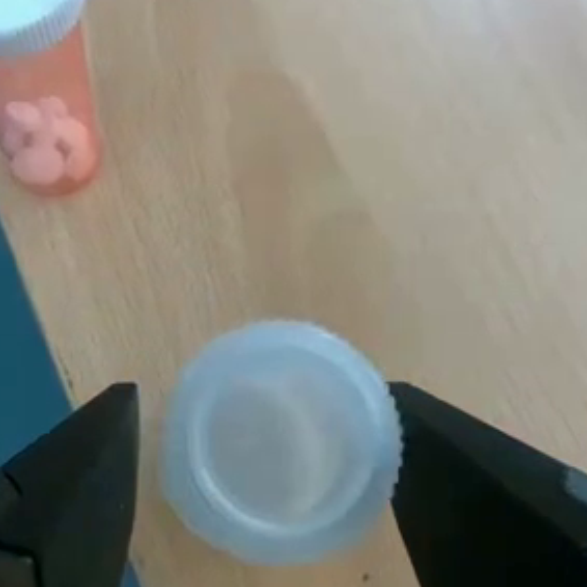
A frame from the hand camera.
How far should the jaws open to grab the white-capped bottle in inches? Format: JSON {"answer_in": 1.3}
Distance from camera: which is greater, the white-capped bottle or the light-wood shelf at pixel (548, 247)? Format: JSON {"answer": "light-wood shelf"}
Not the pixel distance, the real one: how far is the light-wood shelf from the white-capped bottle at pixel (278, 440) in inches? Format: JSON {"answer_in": 4.0}
